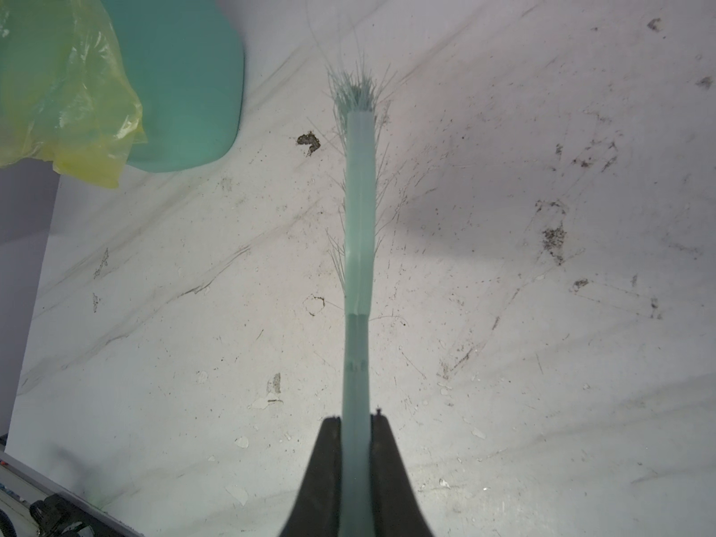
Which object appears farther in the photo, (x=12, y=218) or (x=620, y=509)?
(x=12, y=218)

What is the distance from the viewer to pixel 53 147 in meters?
0.232

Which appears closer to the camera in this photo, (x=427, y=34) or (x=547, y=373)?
(x=547, y=373)

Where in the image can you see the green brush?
(360, 208)

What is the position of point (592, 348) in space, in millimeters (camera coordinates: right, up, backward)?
(167, -53, -220)

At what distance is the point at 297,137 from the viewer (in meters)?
0.341

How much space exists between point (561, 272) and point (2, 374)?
2.751ft

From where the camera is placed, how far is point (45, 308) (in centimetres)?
49.4

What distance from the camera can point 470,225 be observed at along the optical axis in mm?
261

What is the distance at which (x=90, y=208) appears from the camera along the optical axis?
1.574ft

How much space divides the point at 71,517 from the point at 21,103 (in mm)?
452

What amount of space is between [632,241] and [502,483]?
0.190m

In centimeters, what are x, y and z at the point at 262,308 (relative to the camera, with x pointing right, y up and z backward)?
(-10.5, -4.0, -33.0)

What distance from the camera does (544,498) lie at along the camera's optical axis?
220 mm

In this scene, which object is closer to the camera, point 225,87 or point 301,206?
point 301,206

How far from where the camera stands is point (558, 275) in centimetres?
23.3

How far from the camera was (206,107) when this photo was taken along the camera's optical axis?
329 millimetres

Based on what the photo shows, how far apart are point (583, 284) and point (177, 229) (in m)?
0.446
